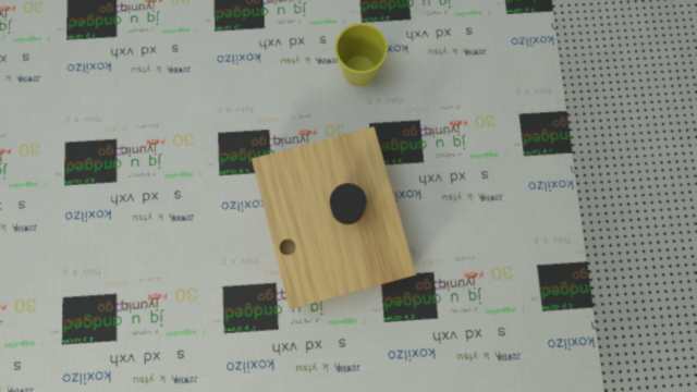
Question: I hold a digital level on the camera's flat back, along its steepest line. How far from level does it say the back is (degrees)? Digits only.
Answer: 8

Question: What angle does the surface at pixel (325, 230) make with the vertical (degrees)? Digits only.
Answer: 90

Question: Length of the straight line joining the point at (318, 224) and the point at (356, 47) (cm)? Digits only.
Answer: 27.1

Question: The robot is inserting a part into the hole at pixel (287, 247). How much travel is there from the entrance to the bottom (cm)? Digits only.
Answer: 2.7

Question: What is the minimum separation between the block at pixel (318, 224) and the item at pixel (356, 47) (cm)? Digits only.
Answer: 7.4

